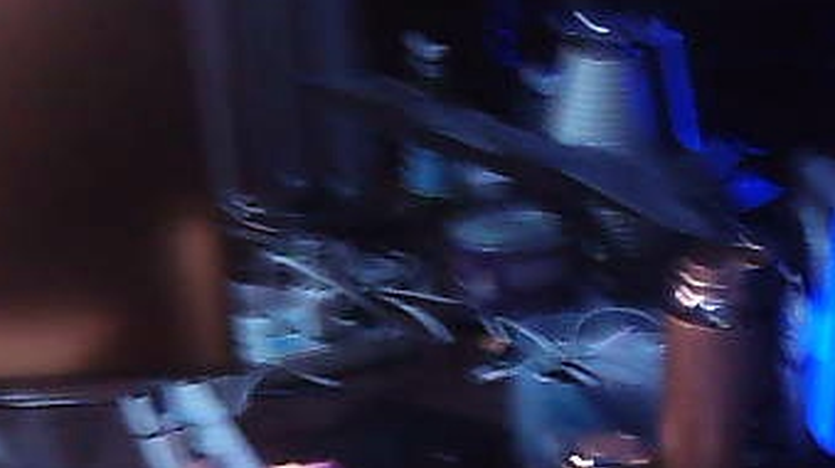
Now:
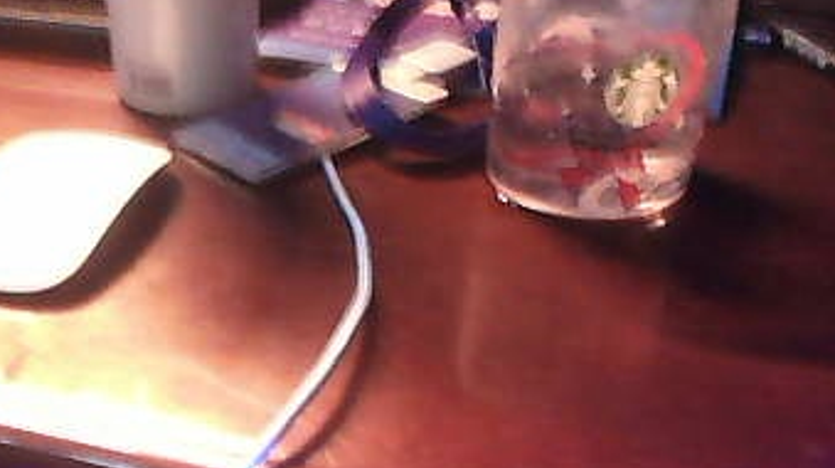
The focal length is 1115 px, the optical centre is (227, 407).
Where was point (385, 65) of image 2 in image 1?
out of view
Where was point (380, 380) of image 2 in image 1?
out of view
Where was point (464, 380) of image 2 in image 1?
out of view
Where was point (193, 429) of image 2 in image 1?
out of view
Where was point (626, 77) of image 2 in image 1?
out of view
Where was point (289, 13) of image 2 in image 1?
out of view
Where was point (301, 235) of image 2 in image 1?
out of view
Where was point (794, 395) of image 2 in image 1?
out of view
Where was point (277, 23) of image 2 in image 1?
out of view
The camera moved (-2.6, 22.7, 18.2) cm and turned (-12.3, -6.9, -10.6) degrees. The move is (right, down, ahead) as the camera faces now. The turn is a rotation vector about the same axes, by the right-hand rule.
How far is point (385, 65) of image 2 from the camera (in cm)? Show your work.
Match in image 1: out of view, so can't triangulate
Depth by eye ≈ 49.1 cm
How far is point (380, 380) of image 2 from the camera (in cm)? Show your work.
Match in image 1: out of view, so can't triangulate
Depth by eye ≈ 32.7 cm
